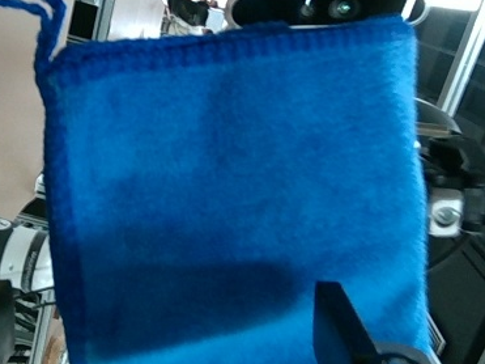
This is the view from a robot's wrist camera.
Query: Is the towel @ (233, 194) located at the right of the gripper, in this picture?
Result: Yes.
